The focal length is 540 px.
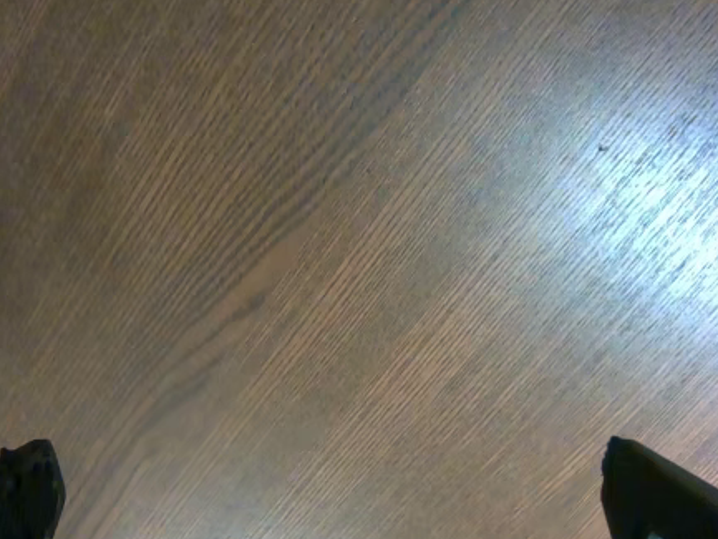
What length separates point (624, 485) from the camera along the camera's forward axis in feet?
0.283

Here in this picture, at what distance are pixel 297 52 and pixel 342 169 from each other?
0.163 feet

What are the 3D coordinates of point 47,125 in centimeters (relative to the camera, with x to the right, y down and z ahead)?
(-12.6, -5.8, 20.8)

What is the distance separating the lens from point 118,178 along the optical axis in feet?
0.715

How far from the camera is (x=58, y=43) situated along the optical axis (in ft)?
0.656

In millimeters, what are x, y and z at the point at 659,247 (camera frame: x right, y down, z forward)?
(136, -10, 254)

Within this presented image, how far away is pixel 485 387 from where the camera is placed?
0.267m

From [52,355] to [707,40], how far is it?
12.32 inches

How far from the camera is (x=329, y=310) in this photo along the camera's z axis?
246mm

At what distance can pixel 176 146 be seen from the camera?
217 mm

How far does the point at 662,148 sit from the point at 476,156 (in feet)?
0.266

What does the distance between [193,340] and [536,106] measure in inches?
7.12

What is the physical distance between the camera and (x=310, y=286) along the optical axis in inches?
9.49

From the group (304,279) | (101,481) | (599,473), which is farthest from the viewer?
(599,473)

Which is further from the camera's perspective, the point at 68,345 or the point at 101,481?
the point at 101,481

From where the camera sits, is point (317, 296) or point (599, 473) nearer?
point (317, 296)

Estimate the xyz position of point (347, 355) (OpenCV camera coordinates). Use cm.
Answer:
(-0.6, 4.1, 25.3)

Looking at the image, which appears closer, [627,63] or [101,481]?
[627,63]

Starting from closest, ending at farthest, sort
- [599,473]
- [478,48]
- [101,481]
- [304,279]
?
[478,48] → [304,279] → [101,481] → [599,473]

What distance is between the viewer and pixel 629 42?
22.5 centimetres

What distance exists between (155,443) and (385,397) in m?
0.116

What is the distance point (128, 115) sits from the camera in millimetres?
211

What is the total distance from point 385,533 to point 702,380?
179 mm
